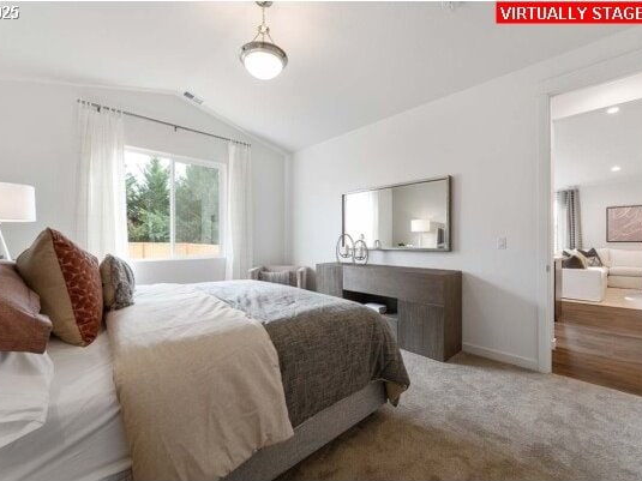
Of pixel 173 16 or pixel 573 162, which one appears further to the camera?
pixel 573 162

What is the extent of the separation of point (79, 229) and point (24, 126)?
3.58 ft

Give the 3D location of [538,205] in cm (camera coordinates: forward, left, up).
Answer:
(231, -176, 28)

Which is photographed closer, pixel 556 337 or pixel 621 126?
pixel 556 337

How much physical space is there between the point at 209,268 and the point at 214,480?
10.9ft

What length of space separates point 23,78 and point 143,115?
101cm

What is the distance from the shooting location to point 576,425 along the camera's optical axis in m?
1.62

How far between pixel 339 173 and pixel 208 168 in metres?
1.86

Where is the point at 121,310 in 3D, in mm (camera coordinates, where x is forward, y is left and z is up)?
(1483, 1014, -355)

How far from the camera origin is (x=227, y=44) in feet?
8.78

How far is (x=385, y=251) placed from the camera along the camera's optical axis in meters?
3.46

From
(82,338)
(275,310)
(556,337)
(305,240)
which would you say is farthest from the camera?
(305,240)

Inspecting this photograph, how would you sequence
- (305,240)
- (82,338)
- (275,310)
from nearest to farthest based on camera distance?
1. (82,338)
2. (275,310)
3. (305,240)

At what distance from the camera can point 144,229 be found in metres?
3.55

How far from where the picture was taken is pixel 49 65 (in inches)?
107

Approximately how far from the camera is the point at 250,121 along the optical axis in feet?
13.2

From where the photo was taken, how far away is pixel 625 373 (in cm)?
221

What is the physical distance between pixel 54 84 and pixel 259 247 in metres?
2.91

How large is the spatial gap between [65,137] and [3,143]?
47 centimetres

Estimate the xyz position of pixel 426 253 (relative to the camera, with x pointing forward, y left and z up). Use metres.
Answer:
(3.09, -1.14, -0.14)

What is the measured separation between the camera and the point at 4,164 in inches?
109

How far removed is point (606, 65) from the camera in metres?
2.01

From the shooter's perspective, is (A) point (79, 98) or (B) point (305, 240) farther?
(B) point (305, 240)
